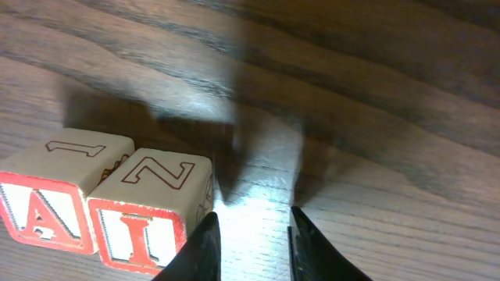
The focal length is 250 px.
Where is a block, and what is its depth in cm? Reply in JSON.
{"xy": [52, 174], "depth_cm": 7.2}
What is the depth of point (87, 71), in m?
0.086
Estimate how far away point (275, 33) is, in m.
0.075
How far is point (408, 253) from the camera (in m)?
0.105
